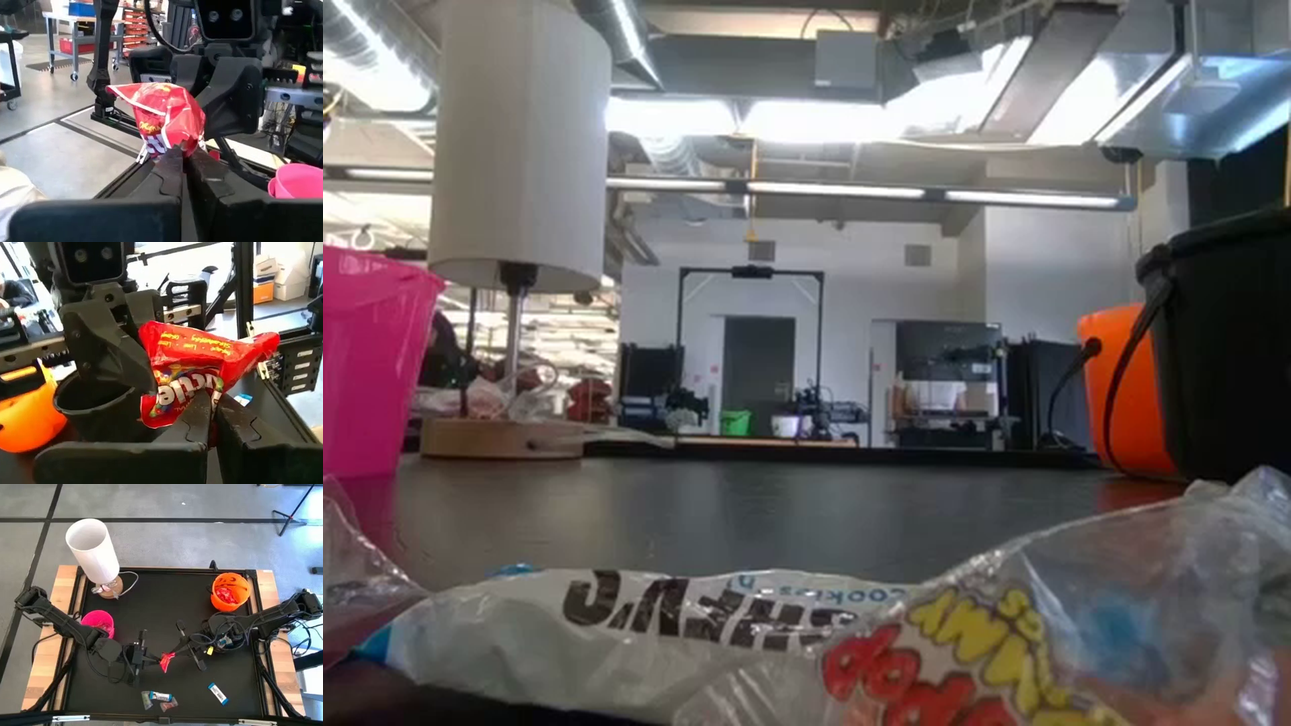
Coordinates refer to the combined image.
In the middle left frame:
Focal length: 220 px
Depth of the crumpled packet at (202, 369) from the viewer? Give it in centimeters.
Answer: Around 10.5cm.
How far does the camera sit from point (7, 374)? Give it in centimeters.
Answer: It's roughly 15.2cm from the lens.
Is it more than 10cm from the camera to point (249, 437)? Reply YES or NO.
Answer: NO.
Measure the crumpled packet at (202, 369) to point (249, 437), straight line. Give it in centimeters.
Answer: About 4.9cm, straight-line.
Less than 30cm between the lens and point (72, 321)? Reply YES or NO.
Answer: YES.
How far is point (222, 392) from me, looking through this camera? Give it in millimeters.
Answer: Roughly 96mm.
